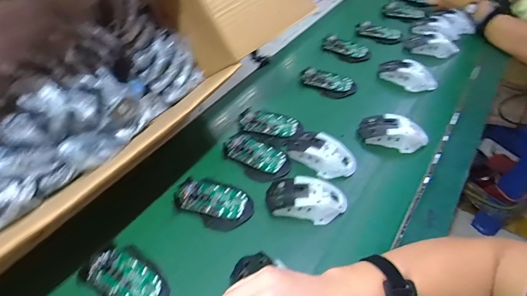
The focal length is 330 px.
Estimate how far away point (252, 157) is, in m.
0.545
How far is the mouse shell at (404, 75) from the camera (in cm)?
69.7
